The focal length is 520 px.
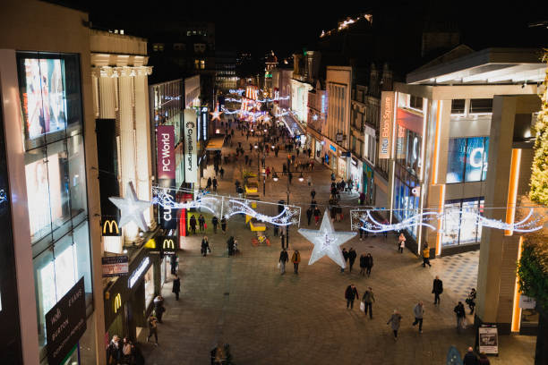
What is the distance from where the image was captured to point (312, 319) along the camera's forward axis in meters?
19.2

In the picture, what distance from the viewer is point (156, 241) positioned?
20516 mm

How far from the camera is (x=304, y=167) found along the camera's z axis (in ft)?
168

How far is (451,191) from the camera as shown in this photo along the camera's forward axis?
25.8 metres

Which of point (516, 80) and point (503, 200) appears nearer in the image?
point (503, 200)

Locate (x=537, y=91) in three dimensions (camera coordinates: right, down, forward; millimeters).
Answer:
(9571, -3299, 18828)

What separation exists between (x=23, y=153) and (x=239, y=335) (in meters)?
11.0

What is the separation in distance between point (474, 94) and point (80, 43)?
18342 millimetres

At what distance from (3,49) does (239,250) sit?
19923 mm

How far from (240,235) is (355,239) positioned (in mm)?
6622

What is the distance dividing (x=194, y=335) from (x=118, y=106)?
8295mm

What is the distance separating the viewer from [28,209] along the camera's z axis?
30.8ft

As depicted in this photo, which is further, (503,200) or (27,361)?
(503,200)

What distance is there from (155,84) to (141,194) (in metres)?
5.80

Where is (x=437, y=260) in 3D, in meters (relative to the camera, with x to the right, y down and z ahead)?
(8.13, 3.90, 25.80)

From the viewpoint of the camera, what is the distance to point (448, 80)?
2392cm

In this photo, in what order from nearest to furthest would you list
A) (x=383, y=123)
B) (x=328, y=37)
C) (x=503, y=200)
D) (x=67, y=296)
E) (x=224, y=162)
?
1. (x=67, y=296)
2. (x=503, y=200)
3. (x=383, y=123)
4. (x=224, y=162)
5. (x=328, y=37)

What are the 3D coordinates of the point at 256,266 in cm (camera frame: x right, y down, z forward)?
(-84, 403, 2498)

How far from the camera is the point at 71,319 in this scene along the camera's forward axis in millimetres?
11164

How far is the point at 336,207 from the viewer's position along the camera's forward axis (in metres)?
33.0

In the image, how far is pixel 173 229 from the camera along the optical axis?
2314cm

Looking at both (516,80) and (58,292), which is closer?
(58,292)

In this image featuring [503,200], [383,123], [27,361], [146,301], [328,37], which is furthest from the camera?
[328,37]
